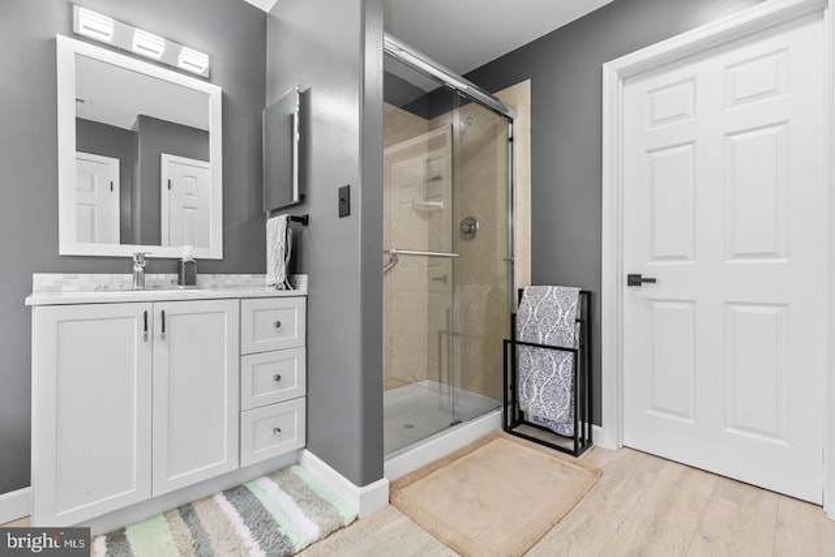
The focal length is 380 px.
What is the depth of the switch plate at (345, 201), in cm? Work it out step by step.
Endpoints: (344, 185), (344, 217)
Physical size ≈ 13.5 cm
Size in pixels = 217 - 185 = 32 px
Depth = focal length * physical size / size in pixels = 380 * 13.5 / 32 = 160.3 cm
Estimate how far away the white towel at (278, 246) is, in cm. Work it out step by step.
Endpoints: (278, 215), (278, 288)
Physical size ≈ 36.0 cm
Size in pixels = 288 - 215 = 73 px
Depth = focal length * physical size / size in pixels = 380 * 36.0 / 73 = 187.4 cm
